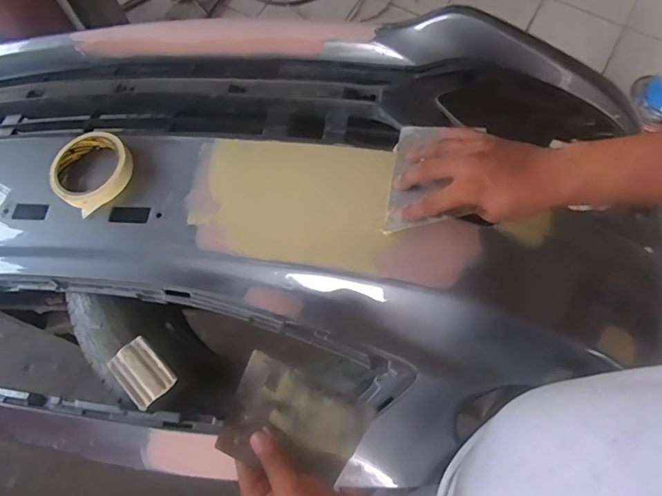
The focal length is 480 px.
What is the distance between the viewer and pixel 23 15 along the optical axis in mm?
1328

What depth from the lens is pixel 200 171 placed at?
0.568 metres

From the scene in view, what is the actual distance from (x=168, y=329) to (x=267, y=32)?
420 millimetres

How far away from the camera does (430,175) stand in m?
0.483

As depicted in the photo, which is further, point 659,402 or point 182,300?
point 182,300

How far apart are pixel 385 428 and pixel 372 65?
1.519 feet

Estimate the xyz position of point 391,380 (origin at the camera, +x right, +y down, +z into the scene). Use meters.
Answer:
(0.065, 0.143, 0.512)

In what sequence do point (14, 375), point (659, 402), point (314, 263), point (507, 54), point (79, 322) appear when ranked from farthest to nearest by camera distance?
point (14, 375) > point (507, 54) > point (79, 322) > point (314, 263) > point (659, 402)

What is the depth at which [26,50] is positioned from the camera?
2.422 feet

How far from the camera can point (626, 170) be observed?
39.0 centimetres

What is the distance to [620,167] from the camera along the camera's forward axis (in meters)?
0.392

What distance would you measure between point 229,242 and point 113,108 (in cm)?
31.4

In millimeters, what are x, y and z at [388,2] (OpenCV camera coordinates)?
(233, -991, 1921)

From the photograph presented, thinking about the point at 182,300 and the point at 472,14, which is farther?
the point at 472,14

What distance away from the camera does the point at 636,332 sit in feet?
1.912

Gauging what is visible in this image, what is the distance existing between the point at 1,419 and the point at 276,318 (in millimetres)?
361

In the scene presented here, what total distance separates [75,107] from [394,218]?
50.9 centimetres

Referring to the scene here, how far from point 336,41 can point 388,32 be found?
71 millimetres

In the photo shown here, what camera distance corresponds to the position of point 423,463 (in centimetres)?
50.6

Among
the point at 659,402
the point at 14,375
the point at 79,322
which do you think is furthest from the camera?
the point at 14,375

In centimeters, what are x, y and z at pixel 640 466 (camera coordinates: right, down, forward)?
(16.0, 11.3, 24.6)

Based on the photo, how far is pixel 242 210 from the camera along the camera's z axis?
54.2 centimetres

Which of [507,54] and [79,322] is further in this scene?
[507,54]
